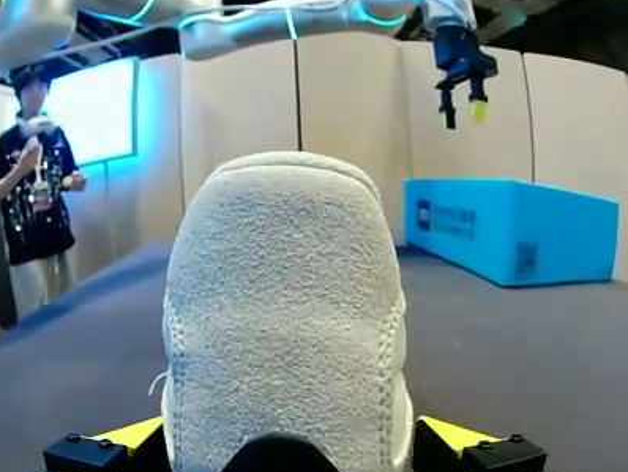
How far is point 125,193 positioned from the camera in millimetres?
1762

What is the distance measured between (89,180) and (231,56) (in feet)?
3.613

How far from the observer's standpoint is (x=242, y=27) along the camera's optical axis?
590mm

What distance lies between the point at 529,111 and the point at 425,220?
1.728 metres

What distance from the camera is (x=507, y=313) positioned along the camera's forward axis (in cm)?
30.1

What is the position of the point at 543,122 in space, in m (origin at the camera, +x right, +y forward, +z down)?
(1.407, 1.626, -0.783)

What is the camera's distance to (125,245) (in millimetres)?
1783

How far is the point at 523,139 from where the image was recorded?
170.4 centimetres

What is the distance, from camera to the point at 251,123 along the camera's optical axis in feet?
5.519

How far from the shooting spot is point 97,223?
1.703 meters

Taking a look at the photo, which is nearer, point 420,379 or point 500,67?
point 420,379

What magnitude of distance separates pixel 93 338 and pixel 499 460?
32.5 centimetres

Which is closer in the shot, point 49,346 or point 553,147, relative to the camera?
point 49,346

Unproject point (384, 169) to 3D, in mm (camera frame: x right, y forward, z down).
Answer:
(397, 1846, -386)

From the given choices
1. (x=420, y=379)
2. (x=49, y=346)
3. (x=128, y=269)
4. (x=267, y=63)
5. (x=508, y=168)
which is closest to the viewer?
(x=420, y=379)

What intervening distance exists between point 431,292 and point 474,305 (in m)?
0.058

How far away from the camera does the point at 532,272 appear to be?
38.6 cm

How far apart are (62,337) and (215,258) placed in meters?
0.326

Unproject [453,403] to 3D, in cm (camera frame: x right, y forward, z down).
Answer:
(8.5, 16.5, 9.4)

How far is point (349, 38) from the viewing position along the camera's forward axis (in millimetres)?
1663

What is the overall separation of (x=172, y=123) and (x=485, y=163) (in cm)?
187.6

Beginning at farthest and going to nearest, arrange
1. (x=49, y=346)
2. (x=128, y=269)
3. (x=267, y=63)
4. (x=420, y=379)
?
(x=267, y=63), (x=128, y=269), (x=49, y=346), (x=420, y=379)

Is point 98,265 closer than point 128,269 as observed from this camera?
No
